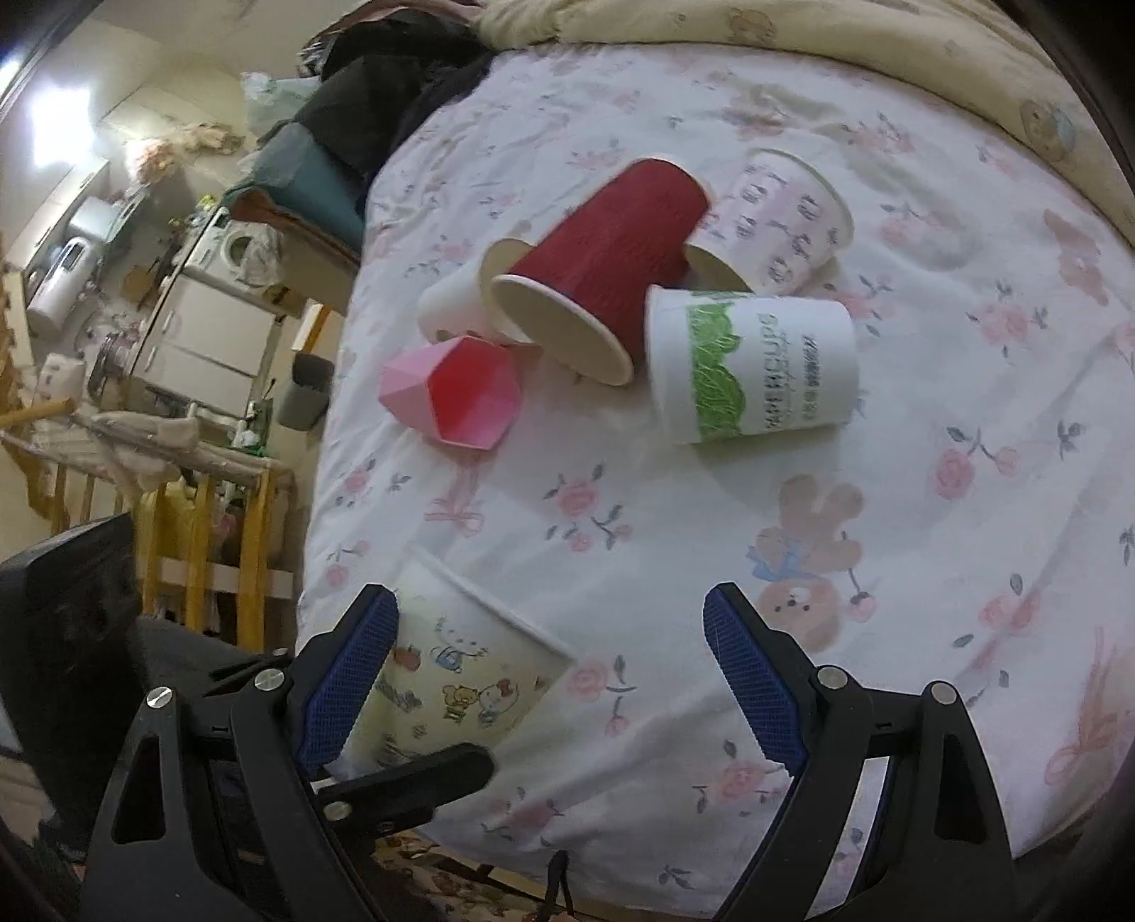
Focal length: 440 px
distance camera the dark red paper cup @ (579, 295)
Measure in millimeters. The scene depth at the dark red paper cup @ (579, 295) is 177 mm.
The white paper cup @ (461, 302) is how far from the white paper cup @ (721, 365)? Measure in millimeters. The white paper cup @ (721, 365) and the white paper cup @ (461, 302) are 165 mm apart.
